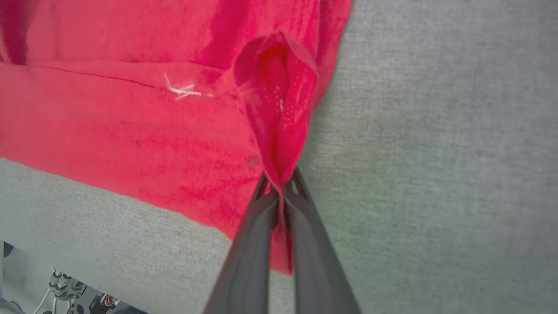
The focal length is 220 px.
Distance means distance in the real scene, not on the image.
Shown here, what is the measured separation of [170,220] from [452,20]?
0.611ft

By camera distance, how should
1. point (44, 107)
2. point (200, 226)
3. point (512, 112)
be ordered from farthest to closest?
point (44, 107), point (200, 226), point (512, 112)

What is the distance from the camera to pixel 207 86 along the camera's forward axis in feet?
0.39

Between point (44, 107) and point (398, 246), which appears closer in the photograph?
point (398, 246)

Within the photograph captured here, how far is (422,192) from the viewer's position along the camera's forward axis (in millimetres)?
99

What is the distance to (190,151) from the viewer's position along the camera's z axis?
0.13m

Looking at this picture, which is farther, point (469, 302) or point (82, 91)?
point (82, 91)

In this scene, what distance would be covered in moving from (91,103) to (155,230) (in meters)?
0.10

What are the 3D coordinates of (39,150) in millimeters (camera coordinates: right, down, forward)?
(-189, -3, 160)

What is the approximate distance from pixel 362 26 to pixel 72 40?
0.20 metres

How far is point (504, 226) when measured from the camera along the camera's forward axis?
9.2cm

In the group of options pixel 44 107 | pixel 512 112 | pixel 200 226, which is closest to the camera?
pixel 512 112

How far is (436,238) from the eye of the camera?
0.10m

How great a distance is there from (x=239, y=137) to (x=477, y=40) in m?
0.12

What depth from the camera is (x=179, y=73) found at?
12.2cm

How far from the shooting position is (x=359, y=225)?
10.7 centimetres

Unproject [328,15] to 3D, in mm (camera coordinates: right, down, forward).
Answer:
(24, -66, 100)

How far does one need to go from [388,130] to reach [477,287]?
0.288 feet

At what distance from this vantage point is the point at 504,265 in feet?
0.30

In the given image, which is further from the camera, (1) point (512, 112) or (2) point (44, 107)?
(2) point (44, 107)

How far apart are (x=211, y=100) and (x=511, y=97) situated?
143 millimetres

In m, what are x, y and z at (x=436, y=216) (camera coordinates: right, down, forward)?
(0.075, 0.030, 0.099)

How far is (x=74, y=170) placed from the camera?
153mm
